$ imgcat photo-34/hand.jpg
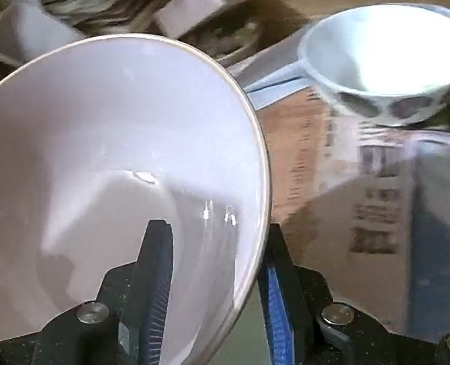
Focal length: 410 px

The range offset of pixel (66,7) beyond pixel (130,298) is 25.6 cm.
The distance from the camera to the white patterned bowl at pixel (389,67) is 34.1 cm.
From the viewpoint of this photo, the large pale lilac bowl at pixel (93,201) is 17.4 cm away.
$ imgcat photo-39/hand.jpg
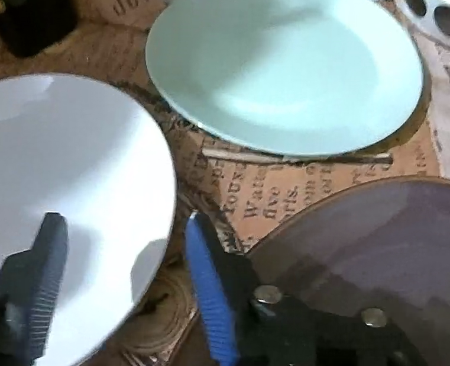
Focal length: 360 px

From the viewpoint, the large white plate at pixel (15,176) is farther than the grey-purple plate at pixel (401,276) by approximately 3.6 cm.
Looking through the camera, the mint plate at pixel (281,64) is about 22.6 cm away.
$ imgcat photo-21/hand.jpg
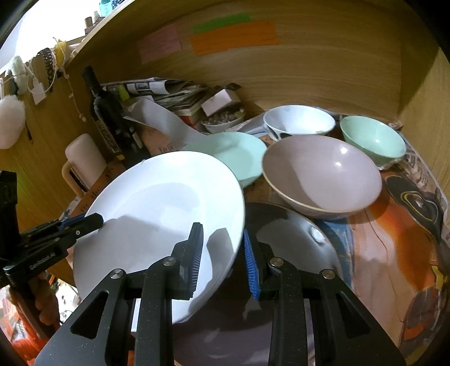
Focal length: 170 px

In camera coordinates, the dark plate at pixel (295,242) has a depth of 16.0 cm.
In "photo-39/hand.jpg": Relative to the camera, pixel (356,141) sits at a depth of 17.9 cm.
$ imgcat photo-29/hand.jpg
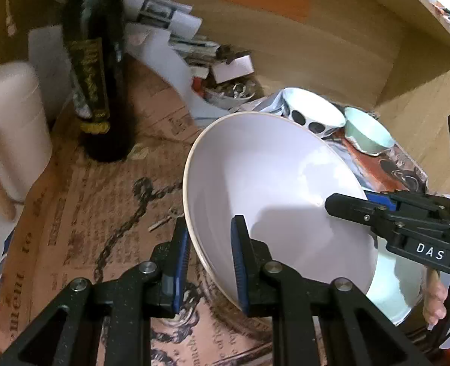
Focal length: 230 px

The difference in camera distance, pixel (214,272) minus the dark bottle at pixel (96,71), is -8.5 cm.
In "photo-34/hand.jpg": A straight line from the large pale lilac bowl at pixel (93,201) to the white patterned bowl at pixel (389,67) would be 28.5 cm long.
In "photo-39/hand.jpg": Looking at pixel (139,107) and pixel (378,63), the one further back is pixel (378,63).
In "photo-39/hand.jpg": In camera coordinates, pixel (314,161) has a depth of 18.2 cm.
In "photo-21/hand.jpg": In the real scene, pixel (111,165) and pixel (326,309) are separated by 47.8 cm, point to point.
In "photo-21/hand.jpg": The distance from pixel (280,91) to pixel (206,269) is 39.8 cm.
